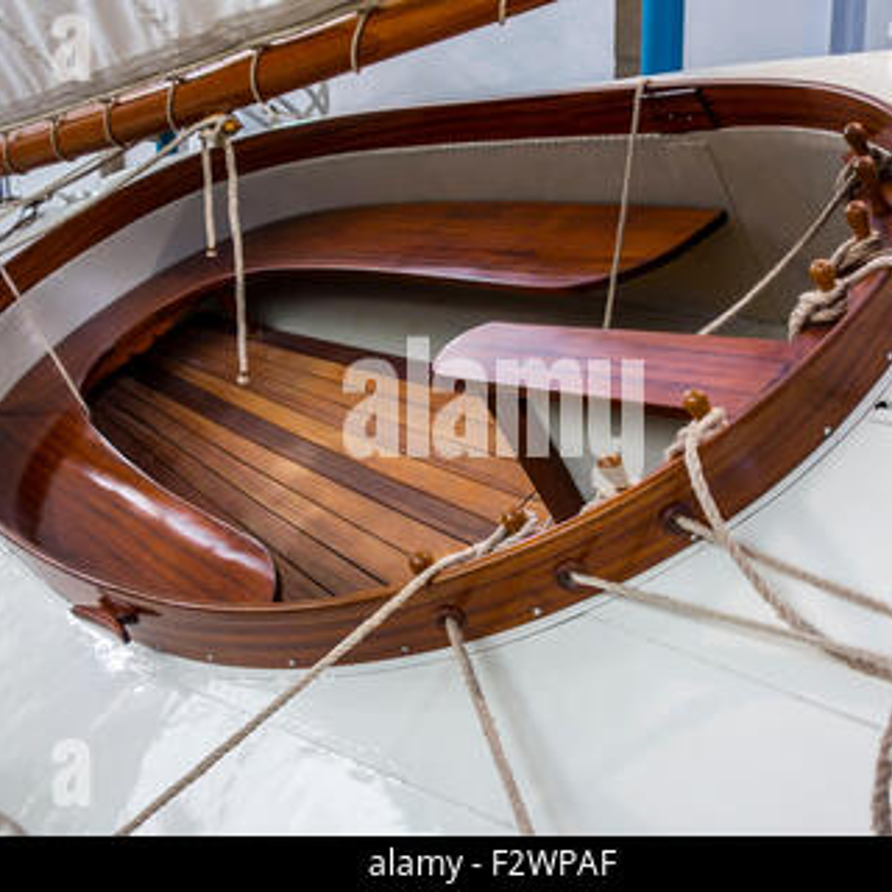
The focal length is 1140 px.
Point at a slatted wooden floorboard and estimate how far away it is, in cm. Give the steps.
Position in the image: (305, 458)
Opposite edges: (104, 386), (544, 514)
Span in the image = sqrt((544 - 104)**2 + (514 - 386)**2) = 458 px
Physical span ~ 90.0 cm
Distance from the camera = focal length * physical span / span in the image = 1140 * 90.0 / 458 = 224.0 cm
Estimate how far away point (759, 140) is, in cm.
198.2
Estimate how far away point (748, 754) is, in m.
1.127
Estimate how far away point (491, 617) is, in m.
1.285
